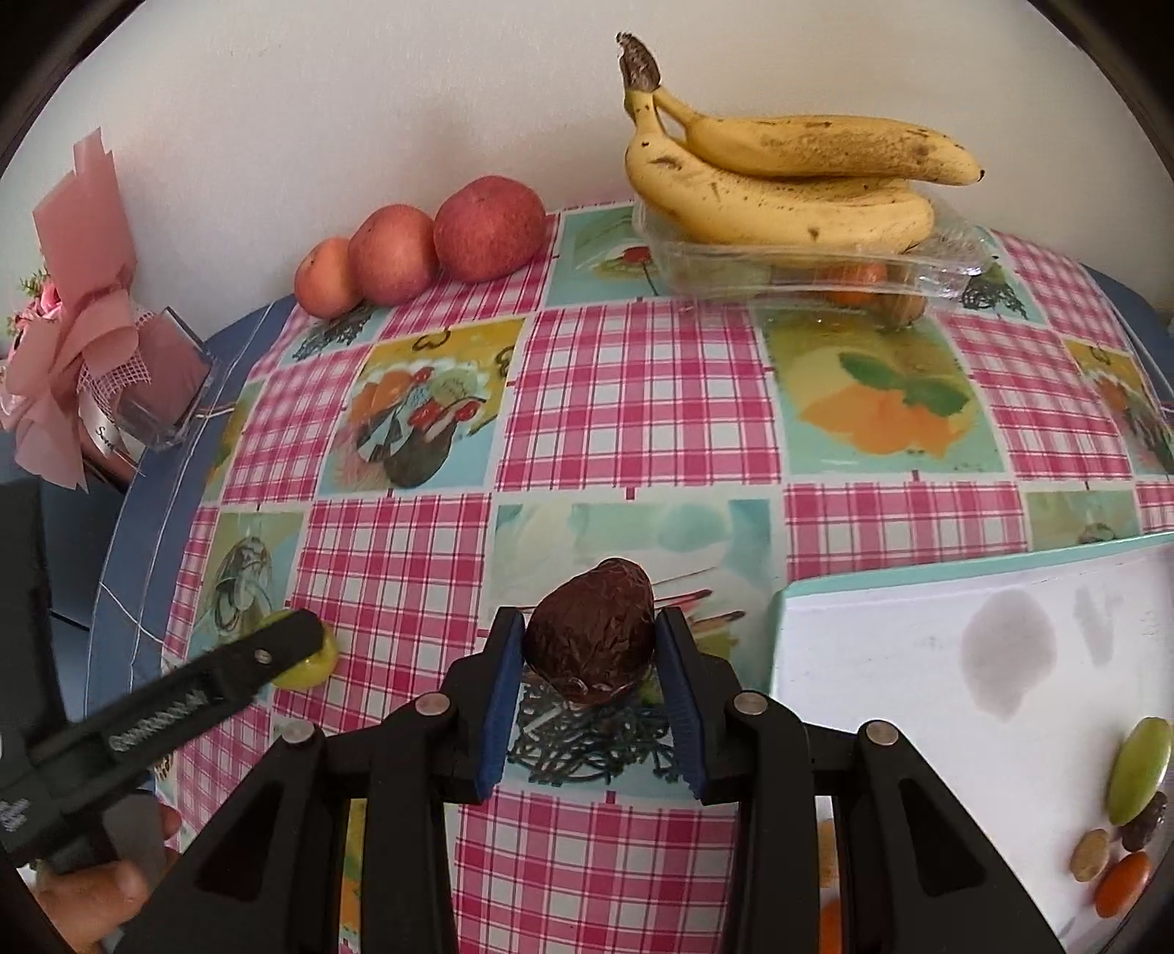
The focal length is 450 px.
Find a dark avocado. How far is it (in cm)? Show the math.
Position in the image: (591, 635)
Endpoints: (538, 674), (654, 601)
Span in the image = √((654 − 538)² + (674 − 601)²) = 137 px
Actual span ≈ 3.7 cm
Distance from the camera = focal length × actual span ÷ span in the image = 450 × 3.7 ÷ 137 = 12.2 cm
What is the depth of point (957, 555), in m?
0.138
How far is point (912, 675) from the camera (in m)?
0.127
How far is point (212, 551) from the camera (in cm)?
25.0
